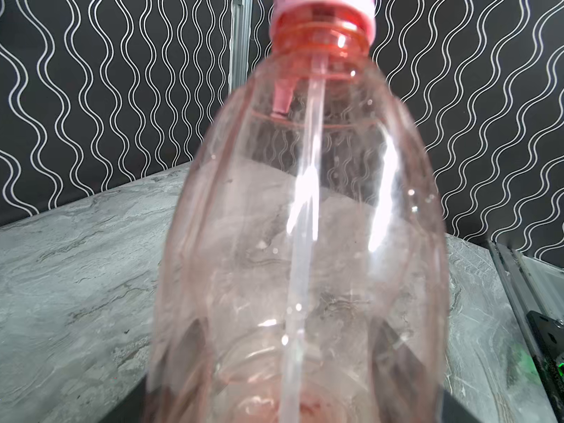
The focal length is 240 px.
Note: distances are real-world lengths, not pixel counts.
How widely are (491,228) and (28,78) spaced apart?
2.822 ft

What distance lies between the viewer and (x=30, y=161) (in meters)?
0.355

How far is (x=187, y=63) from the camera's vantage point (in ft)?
1.658

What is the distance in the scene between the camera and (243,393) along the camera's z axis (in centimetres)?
6.1

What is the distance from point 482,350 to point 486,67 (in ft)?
1.458

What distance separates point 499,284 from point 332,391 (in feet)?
1.717

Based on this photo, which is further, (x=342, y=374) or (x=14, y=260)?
(x=14, y=260)

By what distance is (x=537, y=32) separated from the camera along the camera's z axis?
0.362 metres

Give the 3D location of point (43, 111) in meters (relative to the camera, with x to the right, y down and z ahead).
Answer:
(-0.340, -0.134, 0.346)

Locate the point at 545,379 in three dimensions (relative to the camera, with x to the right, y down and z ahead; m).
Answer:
(0.324, 0.193, 0.287)

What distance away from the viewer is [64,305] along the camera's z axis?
27.2 centimetres

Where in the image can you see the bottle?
[299,234]

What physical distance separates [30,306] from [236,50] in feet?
1.991

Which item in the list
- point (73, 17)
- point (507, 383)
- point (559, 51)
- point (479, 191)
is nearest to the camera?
point (507, 383)

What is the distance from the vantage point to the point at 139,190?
45.8 centimetres

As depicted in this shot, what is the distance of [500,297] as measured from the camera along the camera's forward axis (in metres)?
0.388

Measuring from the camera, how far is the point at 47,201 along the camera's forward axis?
388 mm

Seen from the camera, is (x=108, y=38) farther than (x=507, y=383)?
Yes
